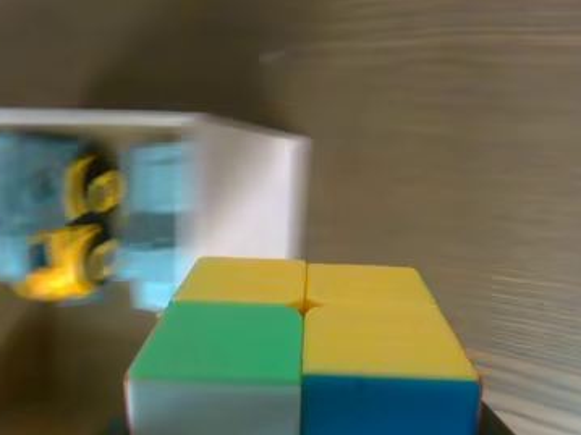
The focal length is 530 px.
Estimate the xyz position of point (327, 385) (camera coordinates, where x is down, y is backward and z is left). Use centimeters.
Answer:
(2.3, -7.0, -0.5)

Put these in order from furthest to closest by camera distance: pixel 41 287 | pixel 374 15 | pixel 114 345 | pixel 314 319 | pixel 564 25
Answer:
pixel 114 345 → pixel 41 287 → pixel 374 15 → pixel 564 25 → pixel 314 319

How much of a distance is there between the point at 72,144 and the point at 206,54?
0.093 metres

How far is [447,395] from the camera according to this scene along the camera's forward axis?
7.0 cm

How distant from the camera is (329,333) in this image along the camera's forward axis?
82 mm

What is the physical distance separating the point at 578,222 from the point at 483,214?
0.041 m

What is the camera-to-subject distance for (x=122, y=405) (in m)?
0.348

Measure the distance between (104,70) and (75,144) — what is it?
0.068 meters

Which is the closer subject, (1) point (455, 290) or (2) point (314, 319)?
(2) point (314, 319)

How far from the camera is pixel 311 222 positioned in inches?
11.37

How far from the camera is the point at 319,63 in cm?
28.2

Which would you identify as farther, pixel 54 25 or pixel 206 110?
pixel 54 25

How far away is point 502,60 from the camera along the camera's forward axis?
0.810 ft

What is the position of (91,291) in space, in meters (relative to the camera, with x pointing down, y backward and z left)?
(0.046, -0.317, 0.122)

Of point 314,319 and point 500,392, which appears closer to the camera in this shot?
point 314,319

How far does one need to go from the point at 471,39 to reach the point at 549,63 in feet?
0.119

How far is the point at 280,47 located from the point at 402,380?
0.249 metres

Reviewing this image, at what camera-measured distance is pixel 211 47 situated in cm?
30.7

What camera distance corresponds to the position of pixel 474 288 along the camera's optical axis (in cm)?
25.7

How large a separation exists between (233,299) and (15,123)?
0.207 meters

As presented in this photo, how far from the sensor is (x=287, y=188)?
0.938 feet

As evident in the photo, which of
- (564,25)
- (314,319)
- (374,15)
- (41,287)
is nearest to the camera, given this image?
(314,319)

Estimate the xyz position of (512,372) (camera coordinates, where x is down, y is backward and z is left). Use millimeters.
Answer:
(75, -252, -107)
